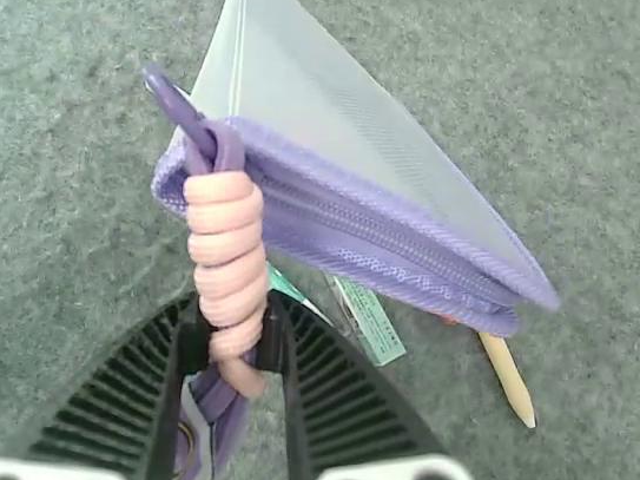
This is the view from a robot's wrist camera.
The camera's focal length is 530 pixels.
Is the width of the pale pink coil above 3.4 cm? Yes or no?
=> No.
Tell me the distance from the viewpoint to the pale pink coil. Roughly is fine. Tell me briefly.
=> The pale pink coil sits 11 cm from the camera.
